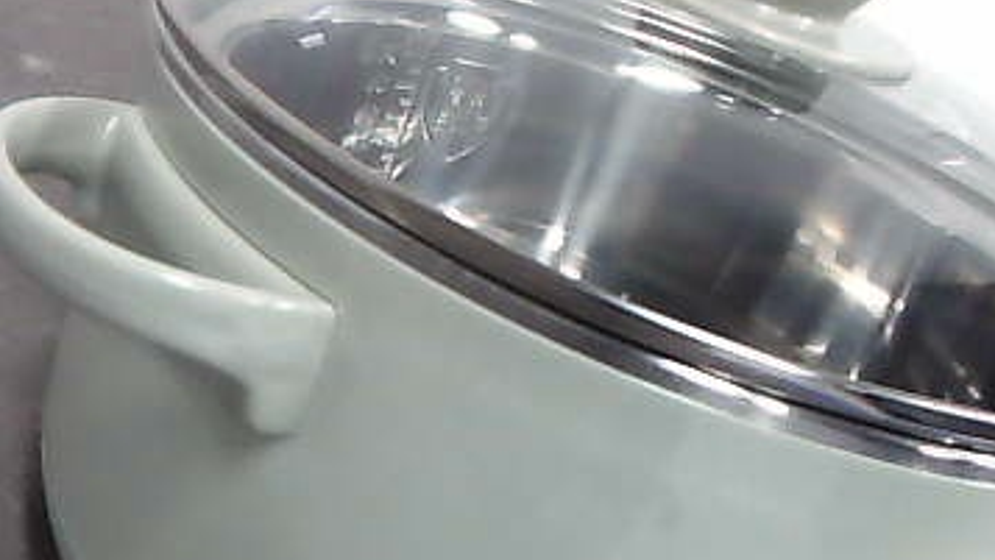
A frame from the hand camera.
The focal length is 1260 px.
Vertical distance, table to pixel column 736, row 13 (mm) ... 166
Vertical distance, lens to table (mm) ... 215
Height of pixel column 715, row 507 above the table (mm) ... 118
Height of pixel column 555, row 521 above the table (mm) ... 106
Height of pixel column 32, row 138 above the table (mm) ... 118
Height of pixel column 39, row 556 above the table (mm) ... 0
